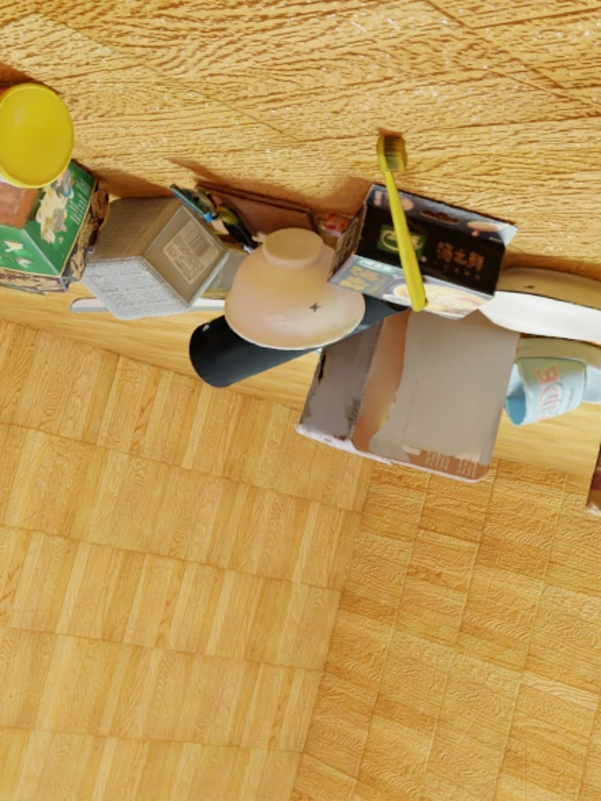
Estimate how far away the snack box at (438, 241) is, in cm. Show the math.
Edge pixels: (342, 234), (498, 281)
Real size across the view ≈ 12.3 cm
Apparent size = √((498 − 342)² + (281 − 234)²) = 163 px
Focal length ≈ 1250 px
Depth = focal length × real size ÷ apparent size = 1250 × 12.3 ÷ 163 = 94.3 cm
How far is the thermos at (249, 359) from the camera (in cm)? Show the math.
Edge pixels: (198, 377), (391, 302)
Real size across the view ≈ 19.5 cm
Apparent size = √((391 − 198)² + (377 − 302)²) = 207 px
Depth = focal length × real size ÷ apparent size = 1250 × 19.5 ÷ 207 = 117.8 cm
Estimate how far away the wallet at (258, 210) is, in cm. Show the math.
Edge pixels: (198, 186), (314, 213)
Real size across the view ≈ 10.2 cm
Apparent size = √((314 − 198)² + (213 − 186)²) = 119 px
Depth = focal length × real size ÷ apparent size = 1250 × 10.2 ÷ 119 = 107.1 cm
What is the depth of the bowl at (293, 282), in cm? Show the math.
Edge pixels: (225, 302), (364, 301)
Real size across the view ≈ 11.5 cm
Apparent size = √((364 − 225)² + (302 − 301)²) = 139 px
Depth = focal length × real size ÷ apparent size = 1250 × 11.5 ÷ 139 = 103.4 cm
